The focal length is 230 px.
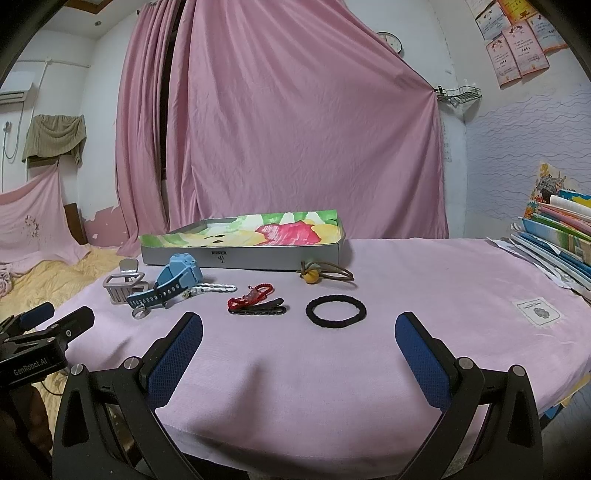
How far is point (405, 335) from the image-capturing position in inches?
3.79

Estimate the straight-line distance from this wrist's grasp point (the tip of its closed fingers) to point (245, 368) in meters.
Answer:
0.064

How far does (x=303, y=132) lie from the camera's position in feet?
3.470

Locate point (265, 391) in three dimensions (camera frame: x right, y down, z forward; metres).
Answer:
(-0.021, 0.091, 0.124)

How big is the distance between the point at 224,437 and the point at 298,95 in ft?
4.276

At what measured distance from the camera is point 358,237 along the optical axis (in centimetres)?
113.2

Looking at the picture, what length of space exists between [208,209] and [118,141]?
3.978 feet

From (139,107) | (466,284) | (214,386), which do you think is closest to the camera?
(214,386)

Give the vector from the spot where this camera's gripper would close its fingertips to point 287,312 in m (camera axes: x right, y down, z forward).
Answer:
(-0.011, 0.025, 0.085)

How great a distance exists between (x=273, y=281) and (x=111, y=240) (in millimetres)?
2234

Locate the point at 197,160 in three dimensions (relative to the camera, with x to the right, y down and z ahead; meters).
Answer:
(-0.542, -0.479, 1.071)

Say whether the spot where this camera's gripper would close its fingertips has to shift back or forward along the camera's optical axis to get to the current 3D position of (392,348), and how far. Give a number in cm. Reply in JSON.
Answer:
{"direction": "forward", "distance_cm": 2.4}

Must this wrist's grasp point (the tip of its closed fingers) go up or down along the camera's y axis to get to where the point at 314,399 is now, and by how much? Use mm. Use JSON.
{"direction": "down", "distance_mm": 56}

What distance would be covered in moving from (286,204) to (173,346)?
108.7 centimetres

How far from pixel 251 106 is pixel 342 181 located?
0.643 meters

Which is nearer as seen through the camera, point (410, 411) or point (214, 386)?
point (410, 411)

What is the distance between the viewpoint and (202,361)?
14.8 cm

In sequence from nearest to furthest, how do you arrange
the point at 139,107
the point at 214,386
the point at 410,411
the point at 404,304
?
1. the point at 410,411
2. the point at 214,386
3. the point at 404,304
4. the point at 139,107

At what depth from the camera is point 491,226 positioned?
0.902 metres

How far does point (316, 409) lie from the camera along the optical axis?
0.110 meters

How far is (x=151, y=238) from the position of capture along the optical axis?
1.232 feet

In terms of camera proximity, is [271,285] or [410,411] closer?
[410,411]

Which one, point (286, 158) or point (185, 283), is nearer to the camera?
point (185, 283)

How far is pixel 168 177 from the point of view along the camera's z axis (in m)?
1.121

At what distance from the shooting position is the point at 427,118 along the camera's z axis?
36.76 inches

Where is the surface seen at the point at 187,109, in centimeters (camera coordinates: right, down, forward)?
(-65.9, -83.4, 105.7)

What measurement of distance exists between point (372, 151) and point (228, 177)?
75.6cm
